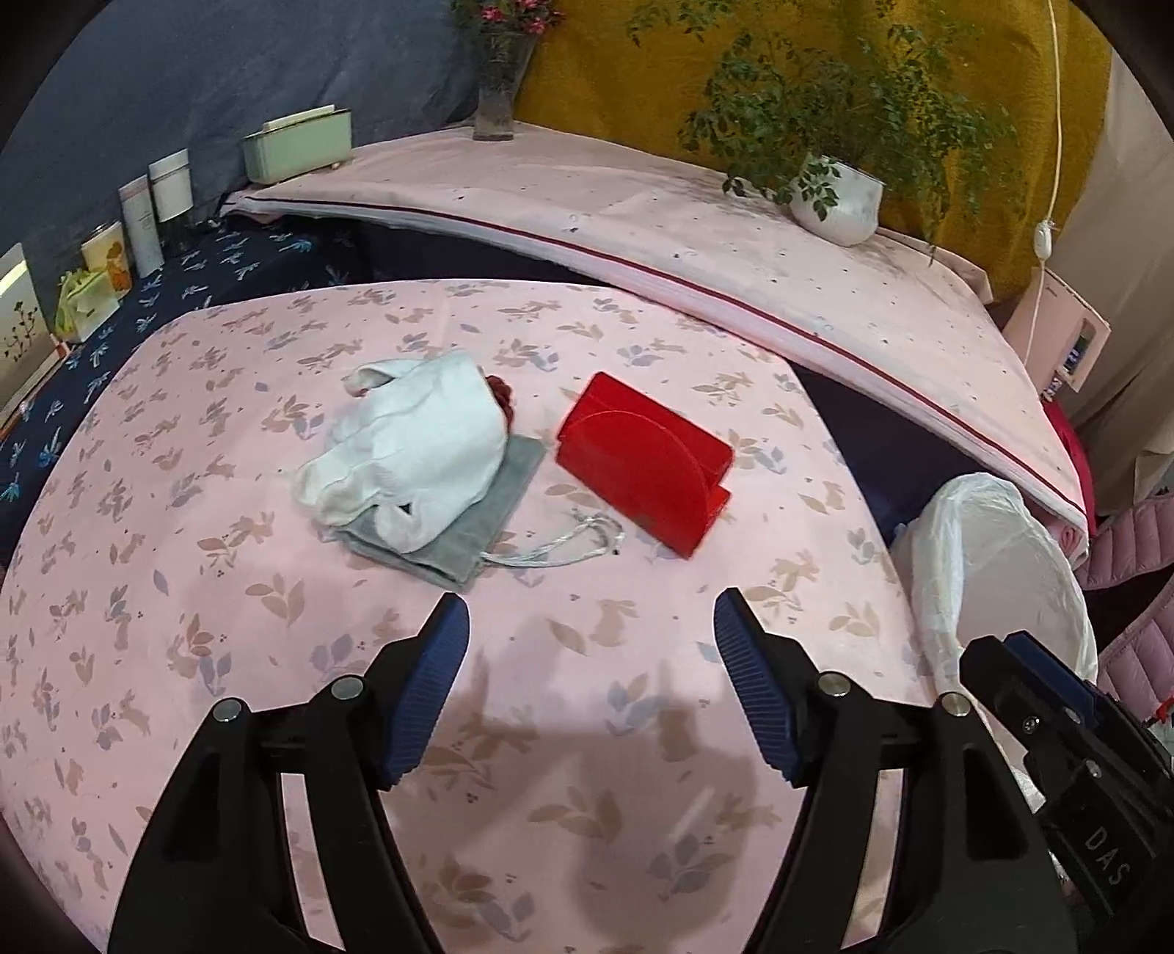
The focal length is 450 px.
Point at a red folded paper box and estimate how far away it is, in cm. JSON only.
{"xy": [646, 461], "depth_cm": 21.4}
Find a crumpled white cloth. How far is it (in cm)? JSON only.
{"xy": [417, 448], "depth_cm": 19.2}
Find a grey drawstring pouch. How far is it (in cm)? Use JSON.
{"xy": [447, 551], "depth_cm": 18.7}
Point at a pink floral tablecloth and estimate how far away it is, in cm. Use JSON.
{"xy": [219, 587], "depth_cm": 16.4}
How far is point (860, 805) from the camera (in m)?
0.04
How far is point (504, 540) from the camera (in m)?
0.21
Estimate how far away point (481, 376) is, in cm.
21.0
